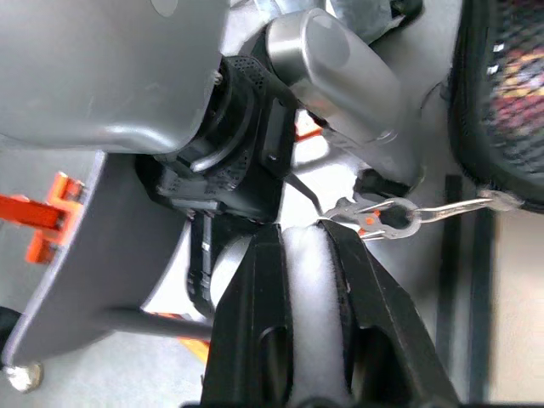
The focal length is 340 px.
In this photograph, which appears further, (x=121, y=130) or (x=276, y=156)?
(x=276, y=156)

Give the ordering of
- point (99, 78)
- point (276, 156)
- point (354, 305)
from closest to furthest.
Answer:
point (354, 305)
point (99, 78)
point (276, 156)

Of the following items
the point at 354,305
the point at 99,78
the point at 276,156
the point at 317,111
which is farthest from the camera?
the point at 317,111

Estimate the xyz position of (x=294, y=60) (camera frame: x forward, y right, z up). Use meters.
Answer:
(0.282, 0.021, 0.122)

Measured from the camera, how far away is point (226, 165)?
0.540 ft

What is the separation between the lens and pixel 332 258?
80 mm

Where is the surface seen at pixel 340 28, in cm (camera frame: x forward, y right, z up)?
(30.7, 6.5, 16.4)

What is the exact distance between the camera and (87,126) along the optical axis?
105mm

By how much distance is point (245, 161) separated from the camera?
0.165 meters

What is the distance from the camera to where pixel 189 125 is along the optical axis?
0.434 ft

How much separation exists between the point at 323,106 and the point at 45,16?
0.975ft

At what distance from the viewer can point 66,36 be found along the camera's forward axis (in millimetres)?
85

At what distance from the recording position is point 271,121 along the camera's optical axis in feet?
0.594

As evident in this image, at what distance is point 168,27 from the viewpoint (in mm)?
104

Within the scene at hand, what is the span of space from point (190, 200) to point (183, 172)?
0.048 feet

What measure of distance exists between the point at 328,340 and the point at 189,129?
0.098m

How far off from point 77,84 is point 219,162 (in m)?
0.078

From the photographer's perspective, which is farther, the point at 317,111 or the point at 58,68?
the point at 317,111

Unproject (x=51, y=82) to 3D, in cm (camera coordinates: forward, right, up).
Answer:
(8.9, -5.9, 3.3)

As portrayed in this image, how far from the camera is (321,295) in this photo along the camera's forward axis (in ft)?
0.240

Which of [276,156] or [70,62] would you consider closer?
[70,62]
